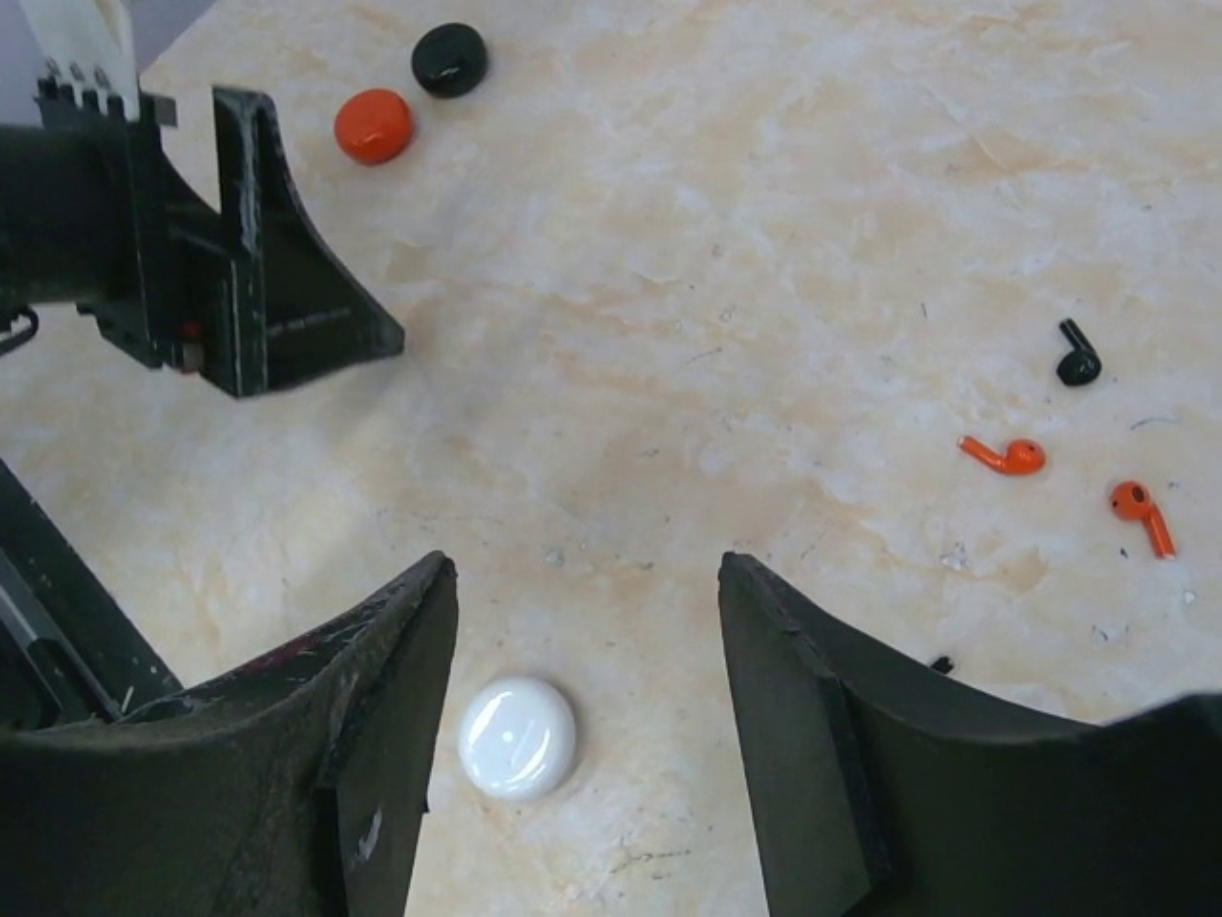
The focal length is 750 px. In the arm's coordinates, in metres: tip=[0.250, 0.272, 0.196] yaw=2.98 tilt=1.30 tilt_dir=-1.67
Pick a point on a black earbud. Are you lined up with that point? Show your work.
Black earbud: pixel (1079, 367)
Spot straight below the gripper: (694, 689)
Error right in the picture ≈ 0.171 m
Error up in the picture ≈ 0.122 m
Picture right, in the arm's axes = (cos(yaw), sin(yaw)) = (cos(2.98), sin(2.98)) = (-0.987, 0.161)
Picture up, in the arm's axes = (-sin(yaw), cos(yaw)) = (-0.161, -0.987)
Move = error right · picture right + error up · picture up = 0.171 · (-0.987, 0.161) + 0.122 · (-0.161, -0.987) = (-0.188, -0.093) m
Target = tip + move = (0.250, 0.272) + (-0.188, -0.093) = (0.062, 0.179) m
Length of the move = √((-0.188)² + (-0.093)²) = 0.210 m
Lined up (within 0.02 m)? 0.210 ≥ 0.02, so no
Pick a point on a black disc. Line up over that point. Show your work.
Black disc: pixel (451, 56)
Spot straight below the gripper: (694, 689)
Error right in the picture ≈ -0.128 m
Error up in the picture ≈ 0.375 m
Picture right, in the arm's axes = (cos(yaw), sin(yaw)) = (cos(2.98), sin(2.98)) = (-0.987, 0.161)
Picture up, in the arm's axes = (-sin(yaw), cos(yaw)) = (-0.161, -0.987)
Move = error right · picture right + error up · picture up = -0.128 · (-0.987, 0.161) + 0.375 · (-0.161, -0.987) = (0.066, -0.391) m
Target = tip + move = (0.250, 0.272) + (0.066, -0.391) = (0.316, -0.119) m
Length of the move = √(0.066² + (-0.391)²) = 0.397 m
Lined up before moving (within 0.02 m)? 0.397 ≥ 0.02, so no
